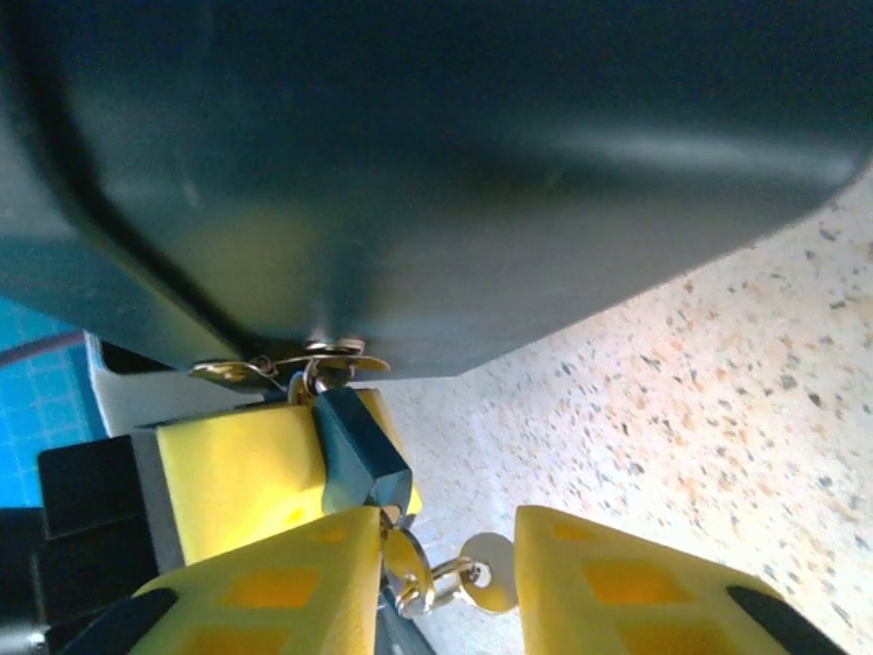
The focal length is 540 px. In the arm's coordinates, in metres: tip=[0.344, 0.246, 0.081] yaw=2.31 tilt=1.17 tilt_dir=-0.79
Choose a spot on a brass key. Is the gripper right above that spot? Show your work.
Brass key: pixel (407, 553)
Spot straight below the gripper: (740, 426)
Error right in the picture ≈ -0.001 m
Error up in the picture ≈ -0.002 m
Picture right, in the arm's axes = (cos(yaw), sin(yaw)) = (cos(2.31), sin(2.31)) = (-0.674, 0.739)
Picture up, in the arm's axes = (-sin(yaw), cos(yaw)) = (-0.739, -0.674)
Move = error right * picture right + error up * picture up = -0.001 * (-0.674, 0.739) + (-0.002) * (-0.739, -0.674) = (0.002, 0.001) m
Target = tip + move = (0.344, 0.246) + (0.002, 0.001) = (0.346, 0.247) m
Distance to move = sqrt(0.002^2 + 0.001^2) = 0.002 m
Lined up (within 0.02 m)? 0.002 < 0.02, so yes
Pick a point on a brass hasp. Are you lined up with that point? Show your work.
Brass hasp: pixel (321, 363)
Spot straight below the gripper: (740, 426)
Error right in the picture ≈ -0.031 m
Error up in the picture ≈ 0.020 m
Picture right, in the arm's axes = (cos(yaw), sin(yaw)) = (cos(2.31), sin(2.31)) = (-0.674, 0.739)
Picture up, in the arm's axes = (-sin(yaw), cos(yaw)) = (-0.739, -0.674)
Move = error right * picture right + error up * picture up = -0.031 * (-0.674, 0.739) + 0.020 * (-0.739, -0.674) = (0.006, -0.036) m
Target = tip + move = (0.344, 0.246) + (0.006, -0.036) = (0.350, 0.210) m
Distance to move = sqrt(0.006^2 + (-0.036)^2) = 0.036 m
Lined up (within 0.02 m)? 0.036 >= 0.02, so no
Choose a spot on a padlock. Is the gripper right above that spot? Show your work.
Padlock: pixel (358, 448)
Spot straight below the gripper: (740, 426)
Error right in the picture ≈ -0.013 m
Error up in the picture ≈ 0.013 m (measured in the arm's xy plane; from this camera angle, the point appears below the landing spot)
Picture right, in the arm's axes = (cos(yaw), sin(yaw)) = (cos(2.31), sin(2.31)) = (-0.674, 0.739)
Picture up, in the arm's axes = (-sin(yaw), cos(yaw)) = (-0.739, -0.674)
Move = error right * picture right + error up * picture up = -0.013 * (-0.674, 0.739) + 0.013 * (-0.739, -0.674) = (-0.001, -0.018) m
Target = tip + move = (0.344, 0.246) + (-0.001, -0.018) = (0.343, 0.228) m
Distance to move = sqrt((-0.001)^2 + (-0.018)^2) = 0.018 m
Lined up (within 0.02 m)? 0.018 < 0.02, so yes
